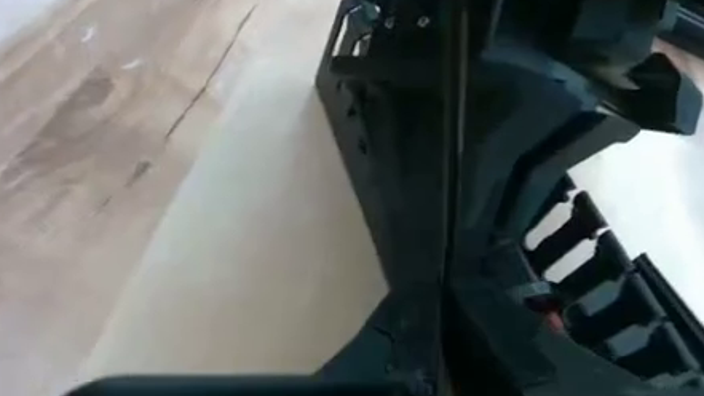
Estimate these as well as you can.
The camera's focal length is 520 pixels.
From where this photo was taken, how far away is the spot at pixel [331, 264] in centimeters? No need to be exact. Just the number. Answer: 17
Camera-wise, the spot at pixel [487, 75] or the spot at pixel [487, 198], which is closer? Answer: spot at pixel [487, 75]
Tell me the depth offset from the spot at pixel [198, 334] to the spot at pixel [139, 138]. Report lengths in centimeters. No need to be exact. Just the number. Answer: 3
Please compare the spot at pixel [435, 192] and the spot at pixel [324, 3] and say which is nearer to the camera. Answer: spot at pixel [435, 192]
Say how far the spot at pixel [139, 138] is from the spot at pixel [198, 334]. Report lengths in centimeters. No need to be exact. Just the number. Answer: 7
